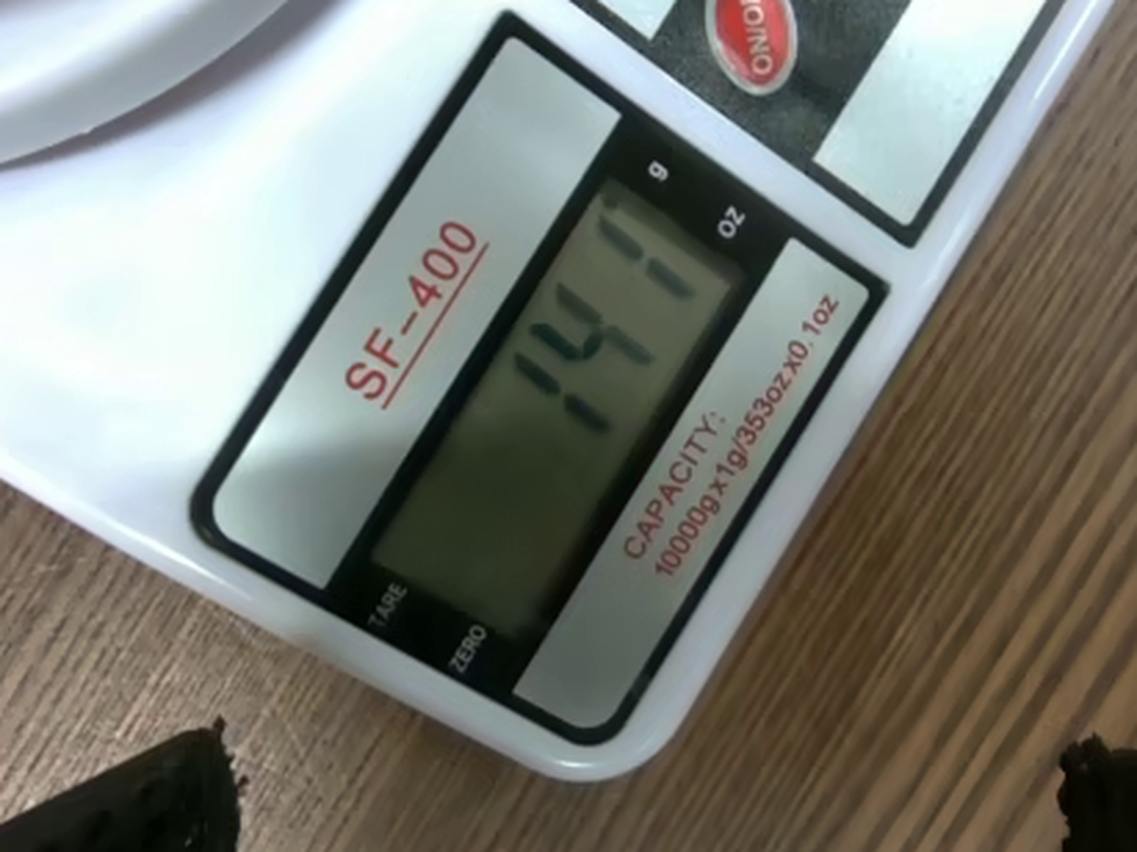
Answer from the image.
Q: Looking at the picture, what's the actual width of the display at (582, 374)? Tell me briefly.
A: Around 2.1 centimetres, I'd say.
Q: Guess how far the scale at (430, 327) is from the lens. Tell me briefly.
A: 10.1 centimetres, roughly.
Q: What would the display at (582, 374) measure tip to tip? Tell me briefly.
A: Probably 5.1 centimetres.
